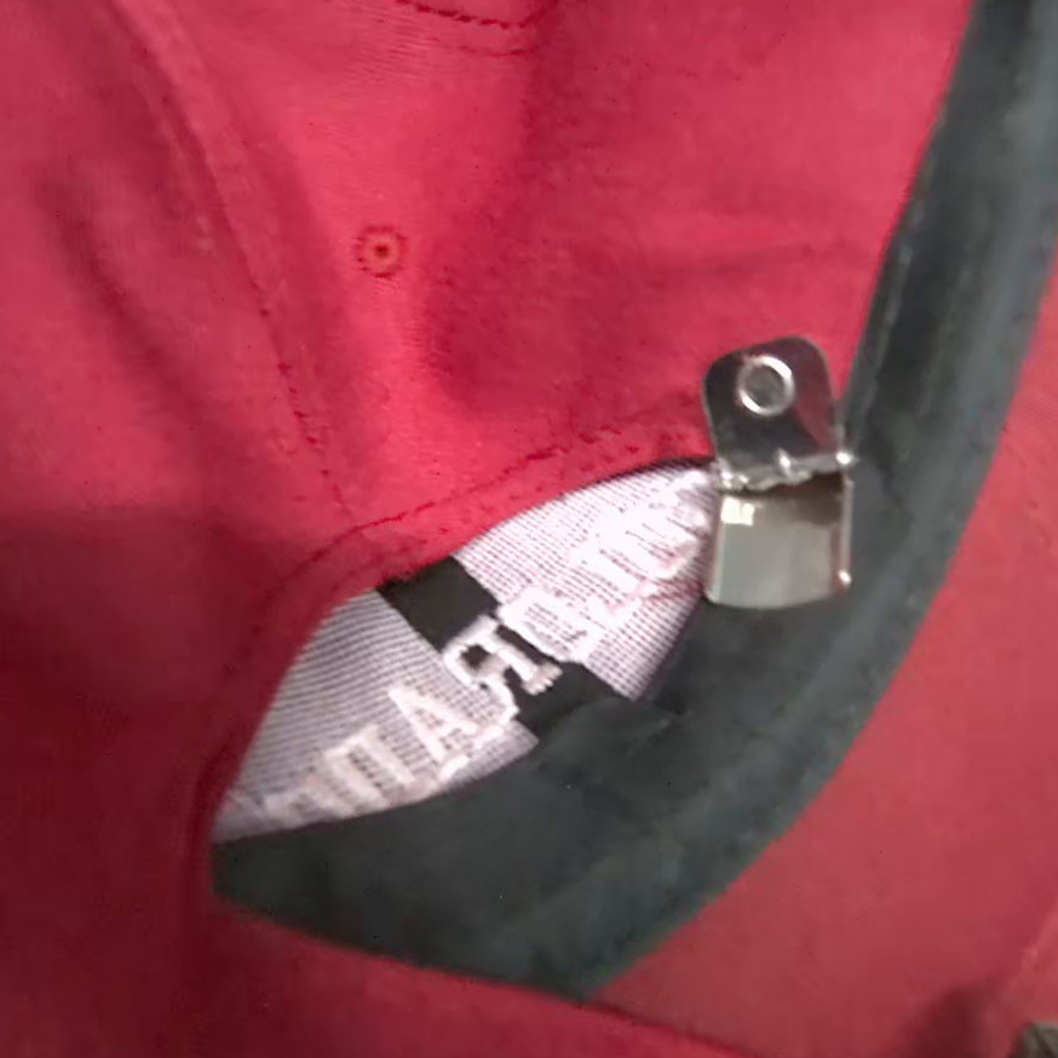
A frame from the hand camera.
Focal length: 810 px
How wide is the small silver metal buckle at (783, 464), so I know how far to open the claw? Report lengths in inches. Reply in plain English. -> Best guess: 0.6 inches.
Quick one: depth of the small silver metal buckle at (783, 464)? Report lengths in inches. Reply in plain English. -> Approximately 3.8 inches.
